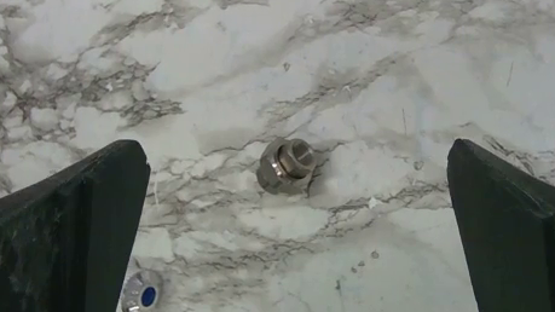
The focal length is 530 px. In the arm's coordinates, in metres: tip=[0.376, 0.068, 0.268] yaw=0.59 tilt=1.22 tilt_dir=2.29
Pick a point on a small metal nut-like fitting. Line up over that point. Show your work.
Small metal nut-like fitting: at (285, 167)
Where the gripper would land: (429, 215)
Offset right in the picture ~ -0.096 m
Offset up in the picture ~ 0.035 m
Picture right, in the arm's axes = (cos(yaw), sin(yaw)) = (cos(0.59), sin(0.59)) = (0.831, 0.556)
Picture up, in the arm's axes = (-sin(yaw), cos(yaw)) = (-0.556, 0.831)
Move = offset right * picture right + offset up * picture up = -0.096 * (0.831, 0.556) + 0.035 * (-0.556, 0.831) = (-0.099, -0.024) m
Goal = tip + move = (0.376, 0.068) + (-0.099, -0.024) = (0.277, 0.044) m
Length of the move = sqrt((-0.099)**2 + (-0.024)**2) = 0.102 m
Lined up to begin with (within 0.02 m)? 0.102 >= 0.02, so no
